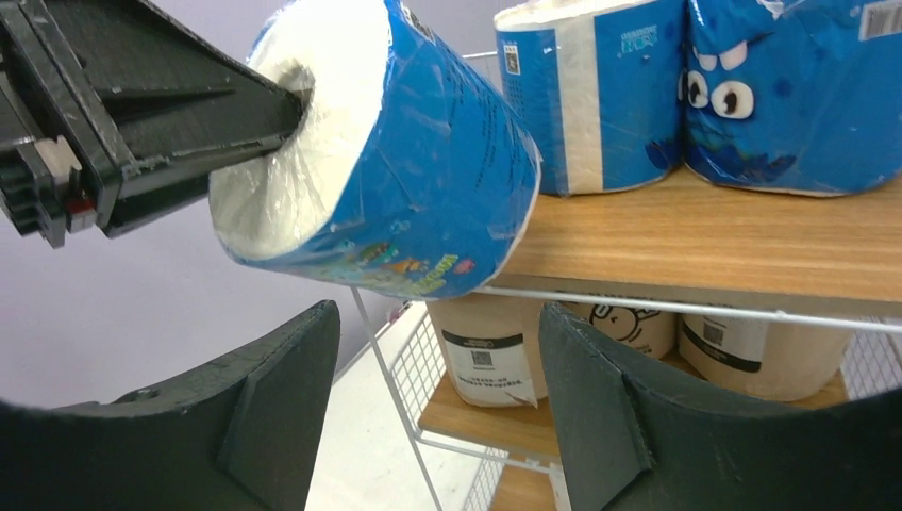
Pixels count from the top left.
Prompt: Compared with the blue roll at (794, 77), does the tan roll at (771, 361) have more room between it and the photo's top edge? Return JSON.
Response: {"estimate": "yes"}

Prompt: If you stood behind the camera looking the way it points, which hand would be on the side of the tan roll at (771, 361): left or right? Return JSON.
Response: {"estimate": "right"}

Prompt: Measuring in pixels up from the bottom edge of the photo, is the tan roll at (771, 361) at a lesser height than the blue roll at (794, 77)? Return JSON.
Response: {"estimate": "yes"}

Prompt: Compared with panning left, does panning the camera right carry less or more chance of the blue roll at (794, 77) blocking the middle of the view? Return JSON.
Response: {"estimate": "more"}

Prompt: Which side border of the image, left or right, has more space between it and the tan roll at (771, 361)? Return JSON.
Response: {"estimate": "left"}

